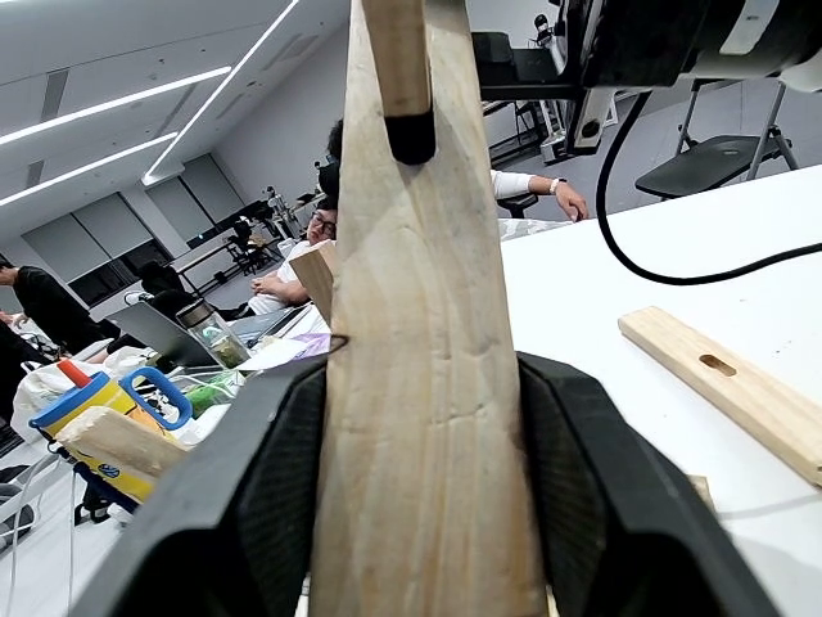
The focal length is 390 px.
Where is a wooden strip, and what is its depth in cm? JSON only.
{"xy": [786, 420], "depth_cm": 24.4}
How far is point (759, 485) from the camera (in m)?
0.238
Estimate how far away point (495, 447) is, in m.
0.075
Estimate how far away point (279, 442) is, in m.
0.063
